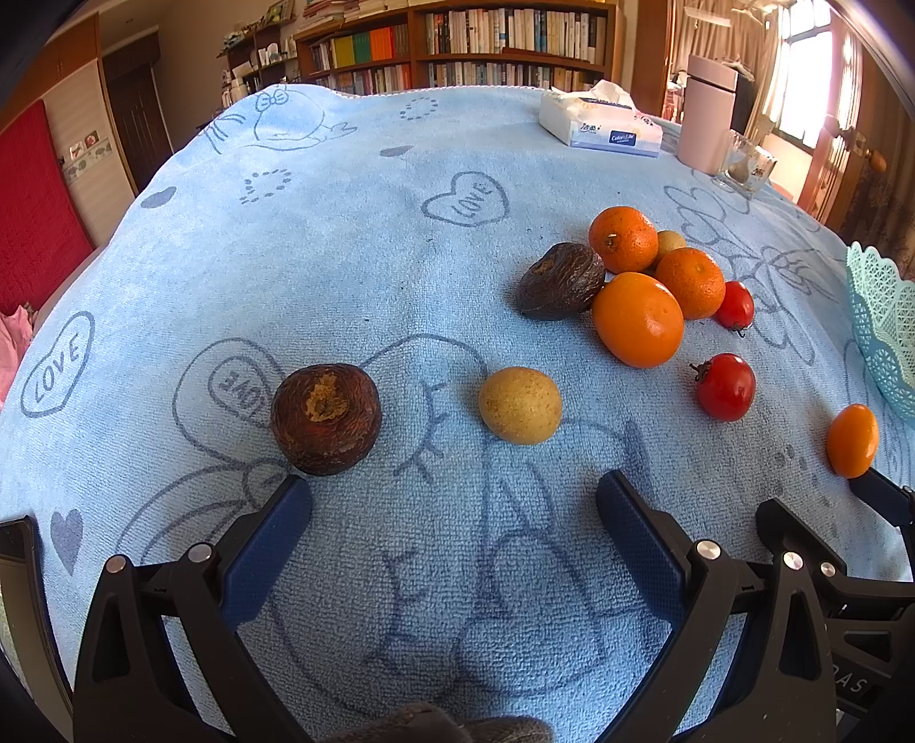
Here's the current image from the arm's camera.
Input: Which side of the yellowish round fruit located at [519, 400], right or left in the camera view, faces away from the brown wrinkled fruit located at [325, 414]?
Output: Right.
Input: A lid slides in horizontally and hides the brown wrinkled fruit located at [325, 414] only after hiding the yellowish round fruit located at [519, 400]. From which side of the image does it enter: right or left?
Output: Right.
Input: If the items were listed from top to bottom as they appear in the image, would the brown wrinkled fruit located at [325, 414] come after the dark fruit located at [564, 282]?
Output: Yes.
